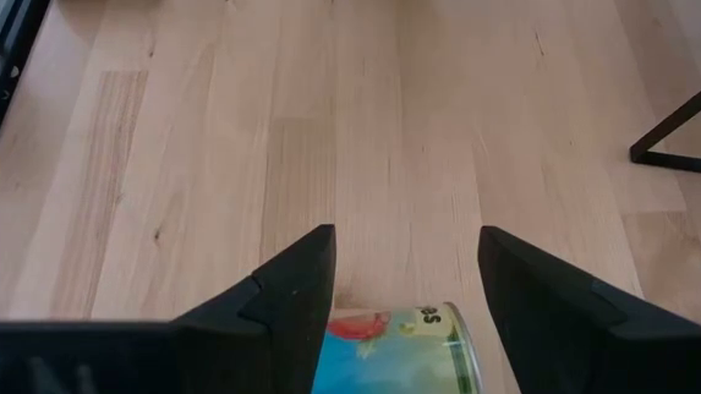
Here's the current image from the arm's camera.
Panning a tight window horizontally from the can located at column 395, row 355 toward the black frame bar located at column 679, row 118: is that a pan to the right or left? right
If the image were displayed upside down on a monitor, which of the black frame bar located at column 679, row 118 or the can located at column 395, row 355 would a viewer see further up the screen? the can
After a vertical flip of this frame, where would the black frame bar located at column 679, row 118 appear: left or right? right
